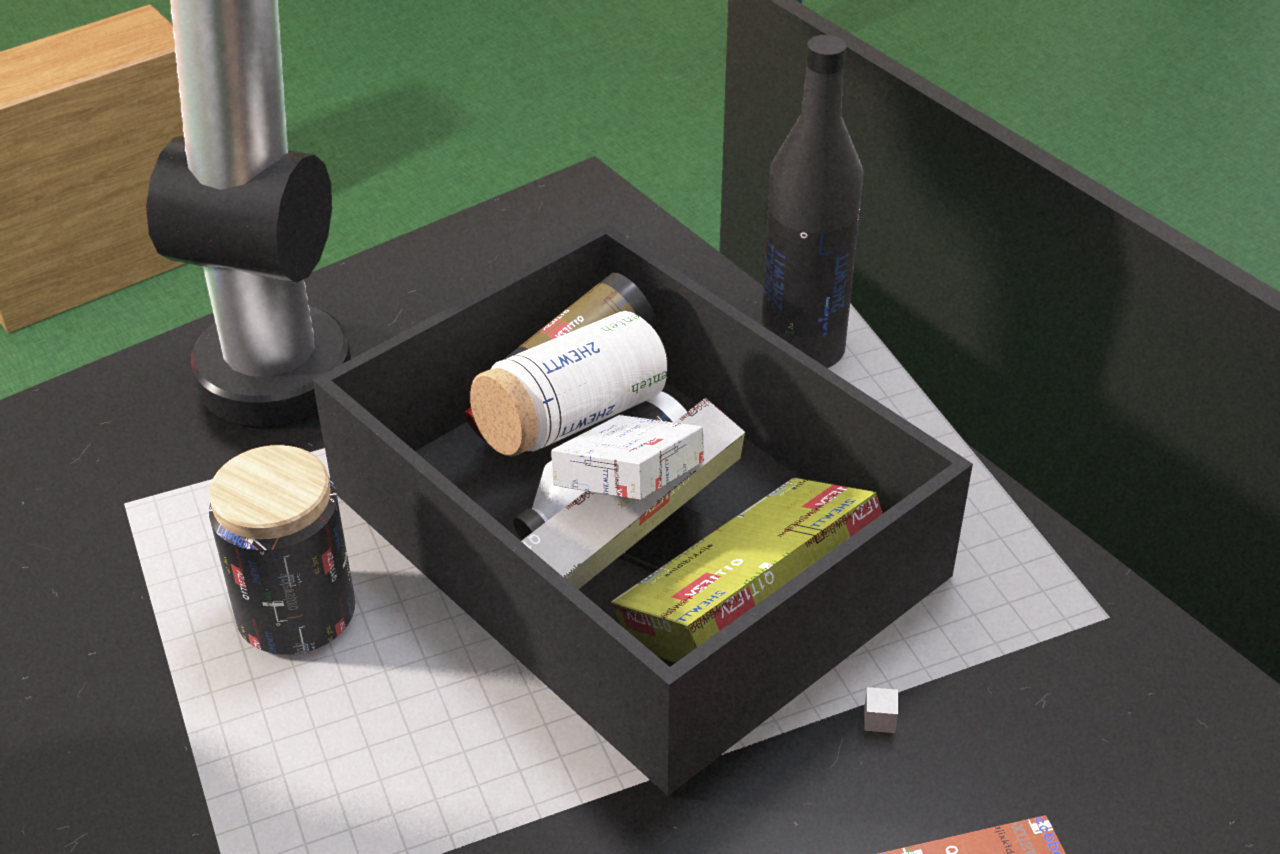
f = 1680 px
Prompt: From the camera, how far is the box at (626, 520)? Use feet.
Response: about 4.0 feet

Prompt: between the bottle at (814, 216) and point (188, 309) which is further from camera
Response: point (188, 309)

Prompt: Checking: how far is the box at (626, 520) from the bottle at (814, 216)? Use feet.
Response: about 1.0 feet

Prompt: What is the distance between the camera and the jar at (568, 384)? Use feet.
Response: about 4.0 feet

Prompt: Work out how far point (237, 658) is from the camera's viewpoint. Use feet.
Response: about 4.1 feet

